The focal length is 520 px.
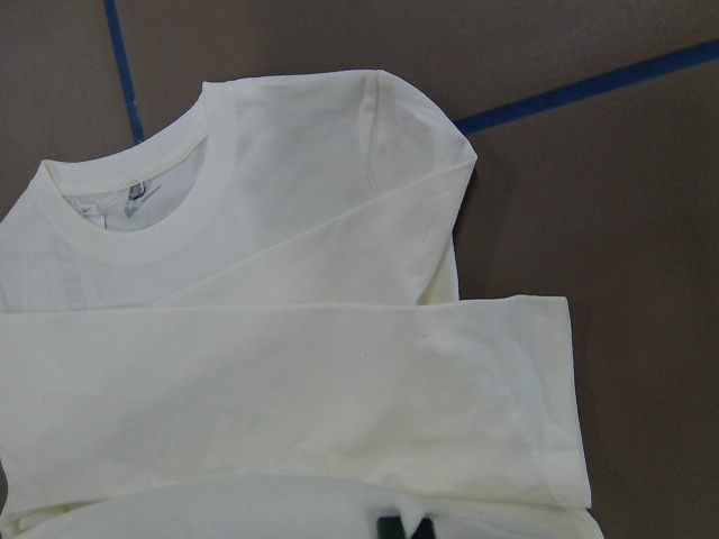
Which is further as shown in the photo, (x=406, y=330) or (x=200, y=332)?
(x=200, y=332)

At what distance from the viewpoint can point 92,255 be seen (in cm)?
40.7

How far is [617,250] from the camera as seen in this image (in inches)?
11.29

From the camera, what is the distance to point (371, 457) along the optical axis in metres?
0.334

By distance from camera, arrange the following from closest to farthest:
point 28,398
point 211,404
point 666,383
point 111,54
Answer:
point 666,383 < point 211,404 < point 111,54 < point 28,398

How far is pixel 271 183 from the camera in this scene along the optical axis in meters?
0.351

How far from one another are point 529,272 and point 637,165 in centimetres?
8.1

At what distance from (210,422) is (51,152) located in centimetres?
25.8

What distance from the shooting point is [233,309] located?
1.199ft

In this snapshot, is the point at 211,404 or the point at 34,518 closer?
the point at 211,404

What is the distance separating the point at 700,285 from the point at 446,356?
0.466 feet

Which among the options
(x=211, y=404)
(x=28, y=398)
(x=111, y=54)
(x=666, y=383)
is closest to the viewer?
(x=666, y=383)

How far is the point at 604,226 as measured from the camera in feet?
0.947

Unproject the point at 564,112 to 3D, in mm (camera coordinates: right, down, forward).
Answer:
(115, -88, 293)

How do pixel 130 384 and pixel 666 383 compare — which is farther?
pixel 130 384

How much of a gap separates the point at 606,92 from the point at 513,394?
0.178 m

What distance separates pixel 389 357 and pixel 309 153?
14.4 centimetres

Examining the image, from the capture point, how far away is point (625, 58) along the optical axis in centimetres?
28.2

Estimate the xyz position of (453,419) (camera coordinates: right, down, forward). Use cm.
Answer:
(5.7, 9.3, 31.9)

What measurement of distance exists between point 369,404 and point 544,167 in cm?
18.0

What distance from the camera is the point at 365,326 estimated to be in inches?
13.21

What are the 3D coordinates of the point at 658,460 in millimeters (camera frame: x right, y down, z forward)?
(163, 106, 284)

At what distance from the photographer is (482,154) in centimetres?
31.0
